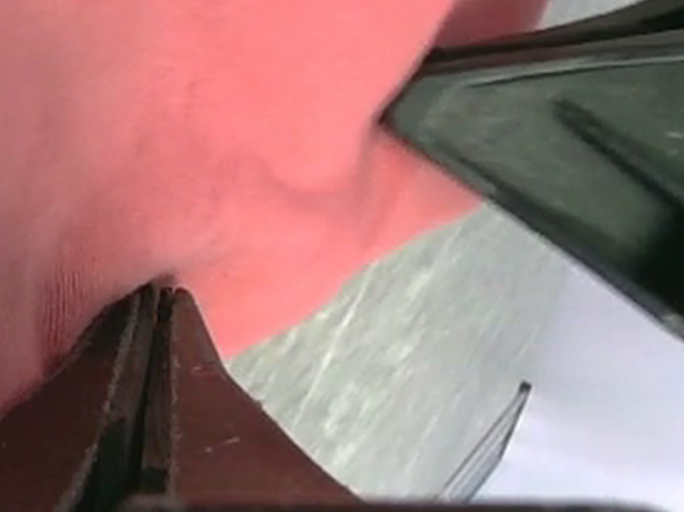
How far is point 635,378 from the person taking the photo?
790 millimetres

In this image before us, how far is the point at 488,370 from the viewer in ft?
2.034

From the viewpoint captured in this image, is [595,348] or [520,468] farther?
[520,468]

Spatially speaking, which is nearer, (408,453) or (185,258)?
(185,258)

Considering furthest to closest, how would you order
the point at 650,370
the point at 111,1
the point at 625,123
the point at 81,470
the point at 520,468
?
1. the point at 520,468
2. the point at 650,370
3. the point at 625,123
4. the point at 111,1
5. the point at 81,470

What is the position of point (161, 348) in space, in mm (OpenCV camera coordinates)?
(-21, 11, 113)

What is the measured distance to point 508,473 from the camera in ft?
2.862

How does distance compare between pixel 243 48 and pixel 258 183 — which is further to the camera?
pixel 258 183

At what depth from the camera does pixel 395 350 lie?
1.293 ft

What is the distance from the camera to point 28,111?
0.105 metres

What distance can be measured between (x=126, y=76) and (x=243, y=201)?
0.044 metres

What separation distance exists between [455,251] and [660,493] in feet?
1.616

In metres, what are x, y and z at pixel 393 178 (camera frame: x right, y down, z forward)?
(0.011, -0.017, 0.220)

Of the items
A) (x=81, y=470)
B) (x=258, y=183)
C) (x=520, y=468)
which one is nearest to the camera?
(x=81, y=470)

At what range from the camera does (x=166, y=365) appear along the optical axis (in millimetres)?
107

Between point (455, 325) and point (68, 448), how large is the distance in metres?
0.392

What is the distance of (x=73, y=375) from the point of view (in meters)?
0.102

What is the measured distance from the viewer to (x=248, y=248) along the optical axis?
0.175 meters

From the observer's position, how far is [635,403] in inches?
31.37

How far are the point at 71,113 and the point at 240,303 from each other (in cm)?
7.5

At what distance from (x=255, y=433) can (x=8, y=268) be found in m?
0.041

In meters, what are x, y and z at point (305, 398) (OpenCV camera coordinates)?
(-0.012, 0.045, 0.316)

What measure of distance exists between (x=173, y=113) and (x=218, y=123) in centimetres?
1.2
